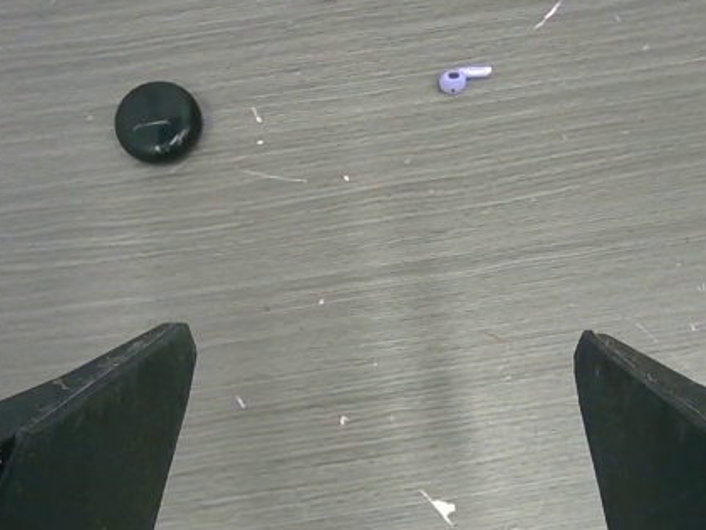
Give the depth of the point at column 203, row 413 relative to the camera.
A. 10.4 centimeters
B. 35.9 centimeters
C. 66.5 centimeters
D. 19.3 centimeters
=> B.
Give the depth of the point at column 5, row 450 relative to the camera.
A. 15.7 centimeters
B. 4.2 centimeters
C. 30.4 centimeters
D. 8.1 centimeters
=> D.
Give the depth of the point at column 83, row 275 relative to the camera.
A. 18.9 centimeters
B. 38.0 centimeters
=> B.
Give the depth of the point at column 663, row 337 relative to the camera.
A. 34.6 centimeters
B. 14.0 centimeters
C. 8.9 centimeters
D. 22.0 centimeters
=> A.
Give the depth of the point at column 27, row 244 relative to the camera.
A. 17.7 centimeters
B. 38.6 centimeters
C. 3.7 centimeters
D. 8.1 centimeters
=> B.
Give the depth of the point at column 272, row 128 relative to the camera.
A. 92.4 centimeters
B. 38.9 centimeters
C. 60.0 centimeters
=> B.
The point at column 292, row 502 — depth?
A. 34.6 centimeters
B. 56.1 centimeters
C. 21.3 centimeters
=> A.
